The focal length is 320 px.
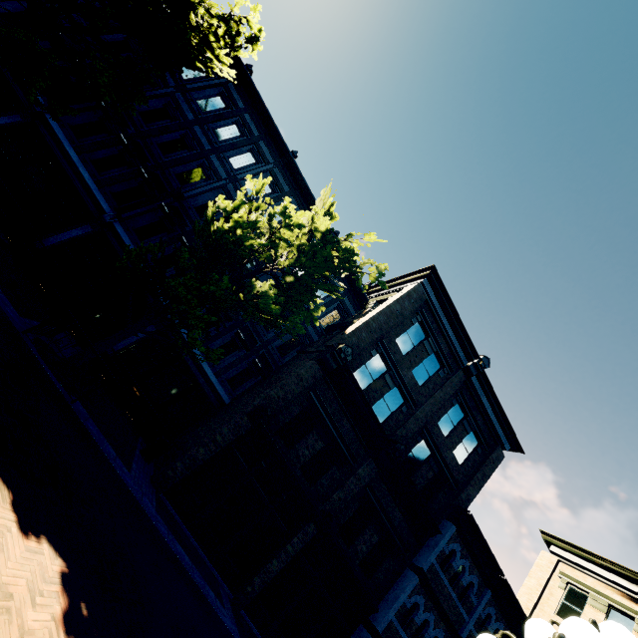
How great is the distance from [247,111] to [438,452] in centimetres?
2065

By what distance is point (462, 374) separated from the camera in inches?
668

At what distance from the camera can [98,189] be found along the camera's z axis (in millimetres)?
13953

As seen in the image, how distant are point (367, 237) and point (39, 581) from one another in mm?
9379

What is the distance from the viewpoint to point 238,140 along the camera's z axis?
17.4 metres

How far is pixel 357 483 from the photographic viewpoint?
1347cm

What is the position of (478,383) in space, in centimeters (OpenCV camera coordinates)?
(869, 349, 1733)

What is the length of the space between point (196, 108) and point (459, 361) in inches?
751

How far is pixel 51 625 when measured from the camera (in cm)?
342

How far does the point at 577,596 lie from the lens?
16.9 m

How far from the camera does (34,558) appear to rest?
3.77 metres

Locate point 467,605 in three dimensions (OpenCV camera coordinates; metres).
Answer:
(6.88, 13.32, 14.82)

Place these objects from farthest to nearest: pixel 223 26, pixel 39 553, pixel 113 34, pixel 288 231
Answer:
pixel 113 34, pixel 223 26, pixel 288 231, pixel 39 553

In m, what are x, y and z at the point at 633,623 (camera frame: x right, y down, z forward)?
(14.87, 14.39, 15.08)

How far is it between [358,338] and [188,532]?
9.41 metres

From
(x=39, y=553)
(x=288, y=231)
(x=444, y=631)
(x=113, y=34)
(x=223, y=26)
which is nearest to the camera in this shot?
(x=39, y=553)

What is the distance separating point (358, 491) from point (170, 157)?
17976 millimetres

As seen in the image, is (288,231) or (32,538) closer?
(32,538)

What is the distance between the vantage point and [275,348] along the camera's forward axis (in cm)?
1697

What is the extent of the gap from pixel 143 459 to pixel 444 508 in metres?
13.9

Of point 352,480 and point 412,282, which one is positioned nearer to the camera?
point 352,480

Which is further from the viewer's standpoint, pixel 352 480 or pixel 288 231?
pixel 352 480

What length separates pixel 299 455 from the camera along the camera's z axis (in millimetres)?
12711
